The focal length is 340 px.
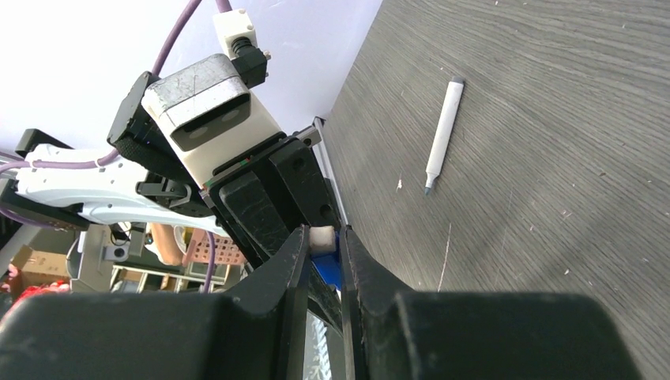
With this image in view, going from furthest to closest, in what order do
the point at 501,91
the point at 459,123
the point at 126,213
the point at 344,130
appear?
1. the point at 344,130
2. the point at 126,213
3. the point at 459,123
4. the point at 501,91

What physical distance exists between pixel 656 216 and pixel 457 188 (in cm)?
13.8

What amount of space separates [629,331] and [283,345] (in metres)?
0.183

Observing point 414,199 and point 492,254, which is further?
point 414,199

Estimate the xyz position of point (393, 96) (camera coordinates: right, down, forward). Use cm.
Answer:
(8.0, -12.5, 43.5)

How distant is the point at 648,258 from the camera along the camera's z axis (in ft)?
0.525

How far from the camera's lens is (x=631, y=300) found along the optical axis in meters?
0.162

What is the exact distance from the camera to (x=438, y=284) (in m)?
0.281

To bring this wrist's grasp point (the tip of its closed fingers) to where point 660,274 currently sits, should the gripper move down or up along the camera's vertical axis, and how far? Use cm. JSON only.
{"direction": "down", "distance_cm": 1.8}

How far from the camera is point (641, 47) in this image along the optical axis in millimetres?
186

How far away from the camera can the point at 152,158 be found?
24.7 centimetres

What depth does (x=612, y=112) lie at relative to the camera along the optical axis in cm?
19.0

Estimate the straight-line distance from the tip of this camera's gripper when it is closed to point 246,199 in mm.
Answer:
61

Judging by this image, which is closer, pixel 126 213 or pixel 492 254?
pixel 492 254

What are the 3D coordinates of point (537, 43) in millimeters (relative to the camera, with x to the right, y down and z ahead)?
(152, -110, 249)

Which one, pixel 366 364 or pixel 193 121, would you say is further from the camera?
pixel 193 121

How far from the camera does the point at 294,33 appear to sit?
0.621 meters

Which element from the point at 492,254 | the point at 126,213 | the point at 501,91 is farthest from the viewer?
the point at 126,213

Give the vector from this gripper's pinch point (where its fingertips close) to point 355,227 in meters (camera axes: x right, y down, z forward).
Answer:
(0.035, 0.025, 0.290)

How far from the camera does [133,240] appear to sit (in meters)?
0.853

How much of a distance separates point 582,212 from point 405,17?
368mm

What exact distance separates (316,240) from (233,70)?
0.298 feet

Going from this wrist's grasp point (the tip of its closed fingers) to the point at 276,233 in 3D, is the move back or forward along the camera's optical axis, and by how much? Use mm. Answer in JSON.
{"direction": "forward", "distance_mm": 50}

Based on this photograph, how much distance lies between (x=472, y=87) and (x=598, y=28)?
10.1cm

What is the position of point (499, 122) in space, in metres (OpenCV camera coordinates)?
(0.131, -0.056, 0.264)

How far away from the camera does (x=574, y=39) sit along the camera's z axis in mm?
222

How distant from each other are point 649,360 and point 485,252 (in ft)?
0.341
